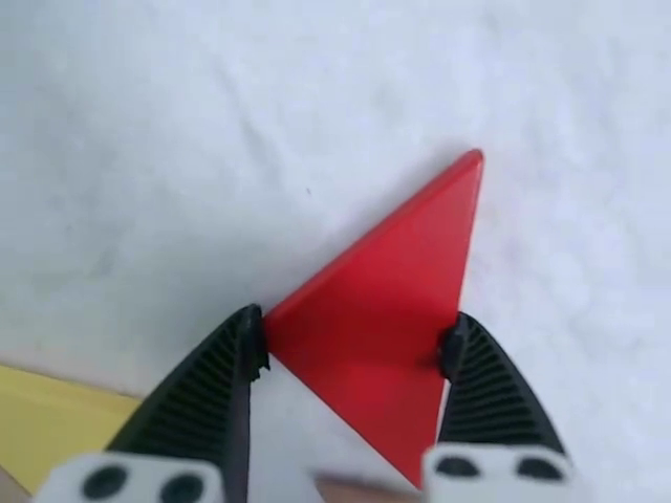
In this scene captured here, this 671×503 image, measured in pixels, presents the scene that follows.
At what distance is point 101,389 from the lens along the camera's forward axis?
0.136m

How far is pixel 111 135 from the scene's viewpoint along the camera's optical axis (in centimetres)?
10.8

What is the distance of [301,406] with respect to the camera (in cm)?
13.5

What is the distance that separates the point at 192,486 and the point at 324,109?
0.075 meters

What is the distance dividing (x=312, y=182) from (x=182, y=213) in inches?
1.29

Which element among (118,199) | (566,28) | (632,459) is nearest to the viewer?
(566,28)

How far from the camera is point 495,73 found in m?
0.097

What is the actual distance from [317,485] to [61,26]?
0.137m

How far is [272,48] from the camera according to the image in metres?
0.099

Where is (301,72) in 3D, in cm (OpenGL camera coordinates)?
(-1.0, 3.8, -10.0)

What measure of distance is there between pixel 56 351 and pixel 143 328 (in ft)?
0.092

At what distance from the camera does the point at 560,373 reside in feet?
0.409

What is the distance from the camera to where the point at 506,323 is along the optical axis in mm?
120

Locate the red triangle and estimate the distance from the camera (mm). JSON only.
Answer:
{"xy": [398, 272], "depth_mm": 110}

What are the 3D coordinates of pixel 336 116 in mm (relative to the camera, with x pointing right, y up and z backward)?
(-2, 29, -103)

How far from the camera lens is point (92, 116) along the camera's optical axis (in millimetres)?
107

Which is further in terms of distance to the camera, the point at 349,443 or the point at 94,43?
the point at 349,443
